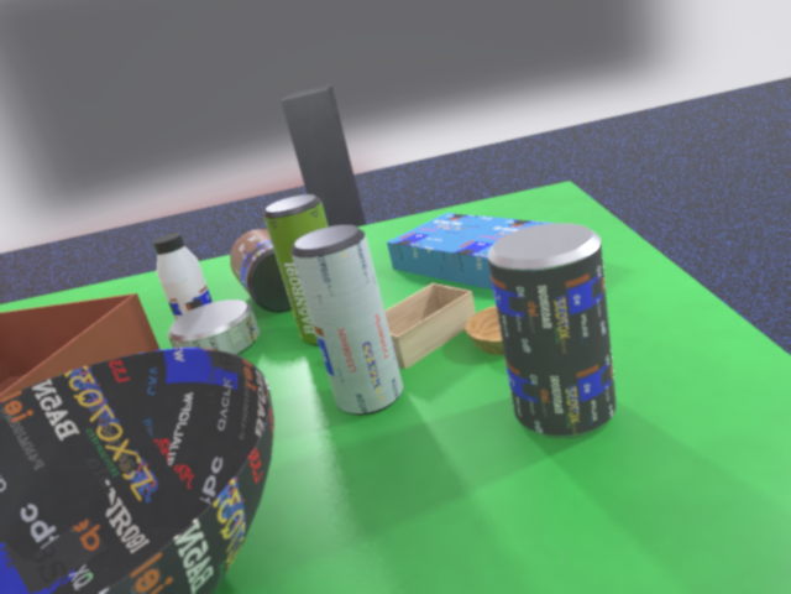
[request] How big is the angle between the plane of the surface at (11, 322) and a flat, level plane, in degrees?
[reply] 90
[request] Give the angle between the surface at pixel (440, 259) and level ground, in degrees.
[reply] 90
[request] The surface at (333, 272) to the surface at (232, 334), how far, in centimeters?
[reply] 22.1
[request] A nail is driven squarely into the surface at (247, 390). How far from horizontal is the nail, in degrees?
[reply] 20
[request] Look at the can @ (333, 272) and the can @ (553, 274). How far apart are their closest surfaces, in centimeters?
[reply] 8.9
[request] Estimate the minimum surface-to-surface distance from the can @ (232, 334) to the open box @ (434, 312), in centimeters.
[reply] 13.5
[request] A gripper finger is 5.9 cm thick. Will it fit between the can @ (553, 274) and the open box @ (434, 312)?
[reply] yes
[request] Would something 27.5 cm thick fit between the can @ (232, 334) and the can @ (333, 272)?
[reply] no
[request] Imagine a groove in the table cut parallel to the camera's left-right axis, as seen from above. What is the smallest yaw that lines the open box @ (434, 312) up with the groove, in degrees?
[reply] 42
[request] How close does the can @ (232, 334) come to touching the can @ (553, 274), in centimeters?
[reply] 29.2
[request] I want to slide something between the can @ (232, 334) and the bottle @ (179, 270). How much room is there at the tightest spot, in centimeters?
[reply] 1.2
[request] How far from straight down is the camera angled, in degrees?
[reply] 68
